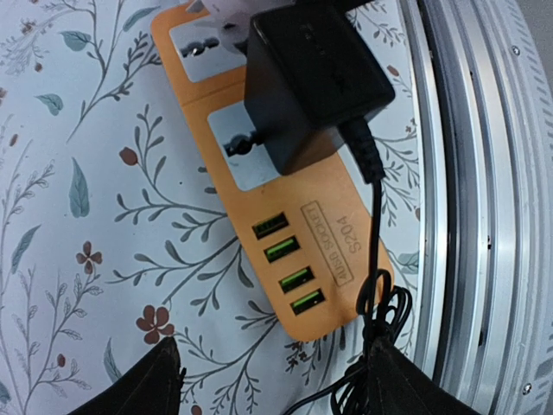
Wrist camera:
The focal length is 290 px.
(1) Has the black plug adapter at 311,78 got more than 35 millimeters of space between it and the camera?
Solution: Yes
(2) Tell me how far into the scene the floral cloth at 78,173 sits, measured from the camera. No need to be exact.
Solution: 128 millimeters
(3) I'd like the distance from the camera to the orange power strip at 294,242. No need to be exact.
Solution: 105 millimeters
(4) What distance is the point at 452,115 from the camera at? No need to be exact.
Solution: 166 millimeters
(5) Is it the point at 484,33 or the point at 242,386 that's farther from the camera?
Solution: The point at 484,33
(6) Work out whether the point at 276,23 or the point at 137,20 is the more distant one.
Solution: The point at 137,20
